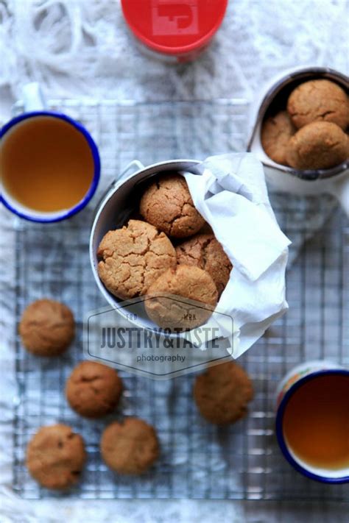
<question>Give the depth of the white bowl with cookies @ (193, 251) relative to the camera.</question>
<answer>59.5 cm</answer>
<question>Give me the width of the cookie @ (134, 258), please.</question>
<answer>4.9 cm</answer>
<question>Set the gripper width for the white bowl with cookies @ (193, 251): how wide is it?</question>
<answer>12.8 cm</answer>
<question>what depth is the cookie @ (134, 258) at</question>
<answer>58.0 cm</answer>
